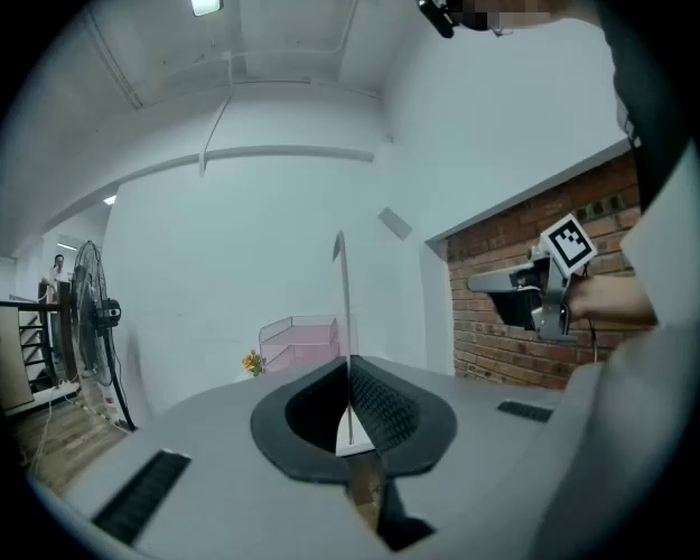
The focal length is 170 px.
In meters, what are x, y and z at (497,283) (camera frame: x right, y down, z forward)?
(0.217, 0.006, 0.202)

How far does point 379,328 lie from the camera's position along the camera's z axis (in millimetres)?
966

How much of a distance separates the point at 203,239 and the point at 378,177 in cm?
120.6

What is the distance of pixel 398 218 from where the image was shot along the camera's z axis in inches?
37.12

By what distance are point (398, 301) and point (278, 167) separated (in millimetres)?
1161

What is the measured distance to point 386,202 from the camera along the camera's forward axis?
3.404 ft

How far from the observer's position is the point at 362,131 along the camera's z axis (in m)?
1.055

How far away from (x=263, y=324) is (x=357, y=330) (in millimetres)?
516

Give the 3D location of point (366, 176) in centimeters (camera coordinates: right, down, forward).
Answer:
(11.9, -73.0, 107.6)

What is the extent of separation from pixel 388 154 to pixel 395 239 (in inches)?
23.59

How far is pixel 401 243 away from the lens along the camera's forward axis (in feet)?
3.500

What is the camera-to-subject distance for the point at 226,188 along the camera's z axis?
0.838 meters

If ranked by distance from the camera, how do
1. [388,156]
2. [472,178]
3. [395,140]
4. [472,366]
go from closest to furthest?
[472,178]
[472,366]
[388,156]
[395,140]

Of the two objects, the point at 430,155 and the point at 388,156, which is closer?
the point at 430,155

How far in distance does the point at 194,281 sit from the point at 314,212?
80.4 centimetres

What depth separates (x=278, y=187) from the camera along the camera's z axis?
91.9 cm

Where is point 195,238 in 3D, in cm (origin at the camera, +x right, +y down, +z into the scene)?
(-90.3, -24.6, 76.7)

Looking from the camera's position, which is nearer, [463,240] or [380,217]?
[463,240]

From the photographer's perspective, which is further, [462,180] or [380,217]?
[380,217]

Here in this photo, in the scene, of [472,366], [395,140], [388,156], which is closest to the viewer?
[472,366]

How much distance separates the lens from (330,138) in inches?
38.75

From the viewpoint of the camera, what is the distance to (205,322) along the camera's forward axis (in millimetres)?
740

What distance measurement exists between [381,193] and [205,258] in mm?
1177
